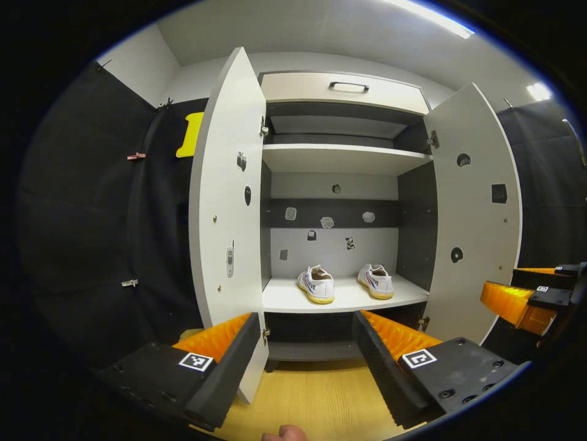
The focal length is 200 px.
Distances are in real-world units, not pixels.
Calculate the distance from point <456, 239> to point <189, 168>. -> Roughly 1.119 m.
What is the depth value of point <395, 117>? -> Roughly 0.465 m.
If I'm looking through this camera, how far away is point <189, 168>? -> Roughly 0.877 m.
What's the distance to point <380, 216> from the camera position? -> Roughly 0.699 m.
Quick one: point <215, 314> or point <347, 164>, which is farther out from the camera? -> Point <347, 164>.
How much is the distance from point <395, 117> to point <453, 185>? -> Roughly 0.303 m.
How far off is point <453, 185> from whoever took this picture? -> Roughly 0.344 m.
